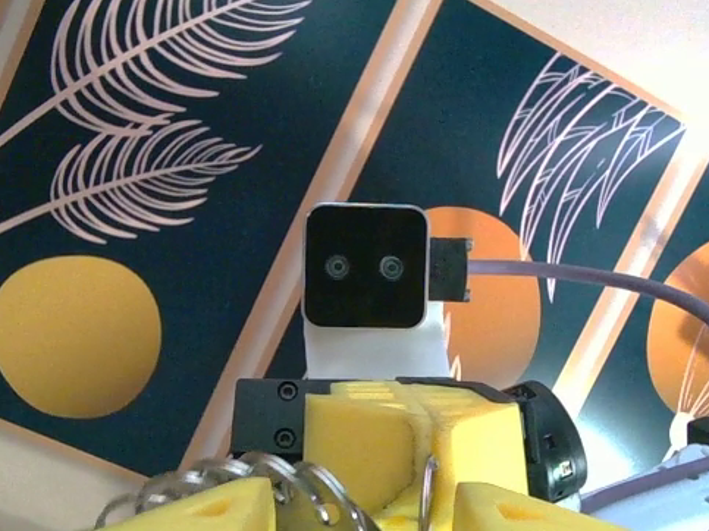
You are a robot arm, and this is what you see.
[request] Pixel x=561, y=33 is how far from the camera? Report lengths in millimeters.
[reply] 626 mm.
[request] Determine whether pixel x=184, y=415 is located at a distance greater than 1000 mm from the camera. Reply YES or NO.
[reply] NO.
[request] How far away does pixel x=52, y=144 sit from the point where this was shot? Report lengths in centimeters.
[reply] 58.9 cm.
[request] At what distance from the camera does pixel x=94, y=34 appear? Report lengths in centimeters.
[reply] 58.3 cm.
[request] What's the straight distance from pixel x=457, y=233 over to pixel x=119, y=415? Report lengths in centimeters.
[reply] 41.7 cm.
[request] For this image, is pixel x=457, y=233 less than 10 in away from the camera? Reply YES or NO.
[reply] NO.
